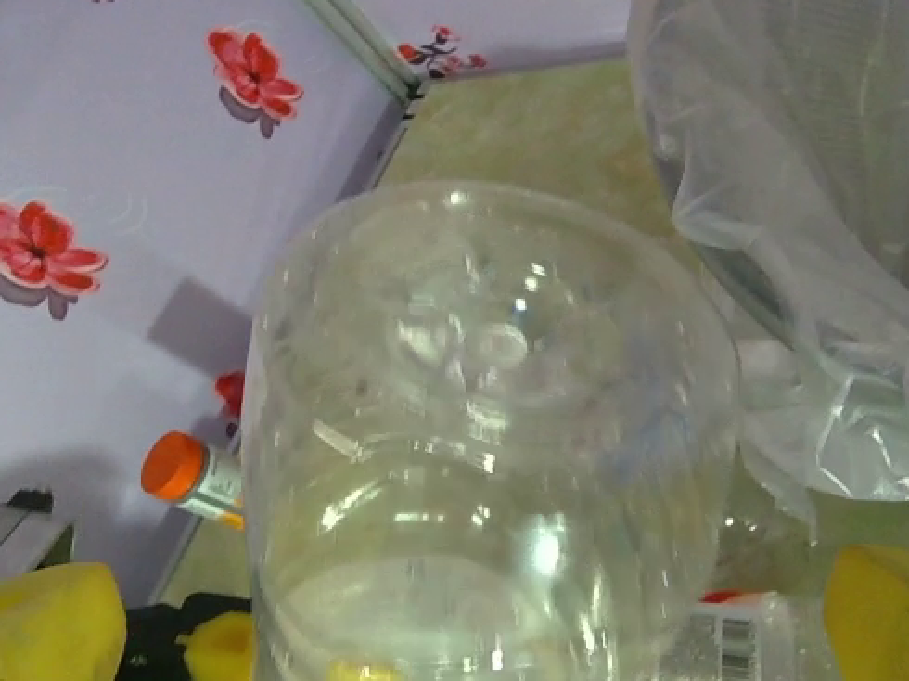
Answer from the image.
- sideways and up-down TCP shift to the bagged bin at x=861, y=104: Right by 6 inches and up by 1 inch.
- approach-axis distance from fingertips to the bagged bin at x=861, y=104: 8 inches.
